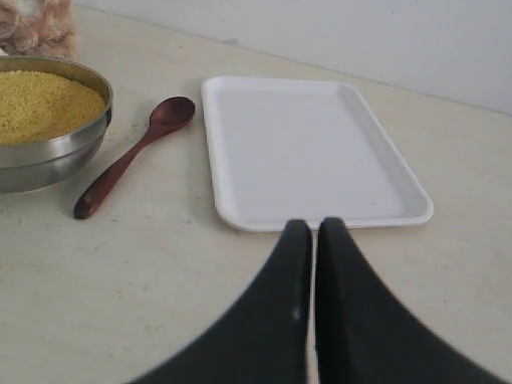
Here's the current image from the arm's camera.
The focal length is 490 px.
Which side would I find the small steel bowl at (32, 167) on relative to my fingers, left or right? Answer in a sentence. To center on the small steel bowl at (32, 167), the arm must translate left.
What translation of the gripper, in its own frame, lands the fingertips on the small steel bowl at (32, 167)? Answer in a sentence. Measured from the fingertips in the gripper frame, the small steel bowl at (32, 167) lies 7.8 inches to the left, 3.2 inches down and 8.6 inches forward.
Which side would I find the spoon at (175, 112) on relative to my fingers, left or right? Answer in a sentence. To center on the spoon at (175, 112), the arm must translate left.
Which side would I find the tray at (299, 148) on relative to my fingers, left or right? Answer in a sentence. To center on the tray at (299, 148), the arm must translate left.
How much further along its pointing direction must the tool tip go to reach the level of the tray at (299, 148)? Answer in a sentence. Along where the gripper points, the separation between its tips and the tray at (299, 148) is 14.5 inches.
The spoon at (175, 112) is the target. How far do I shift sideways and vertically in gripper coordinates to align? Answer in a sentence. The alignment correction needed for the spoon at (175, 112) in gripper coordinates is 5.6 inches to the left and 3.8 inches down.
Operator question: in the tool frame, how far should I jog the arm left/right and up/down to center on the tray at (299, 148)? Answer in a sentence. To center the tray at (299, 148) on the tool axis, the gripper moves 0.6 inches to the left and 5.2 inches down.
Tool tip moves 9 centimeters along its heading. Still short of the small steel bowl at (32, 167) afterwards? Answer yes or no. yes
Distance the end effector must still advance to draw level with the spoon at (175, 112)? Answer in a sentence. The remaining forward travel before the fingers are even with the spoon at (175, 112) is 14.9 inches.
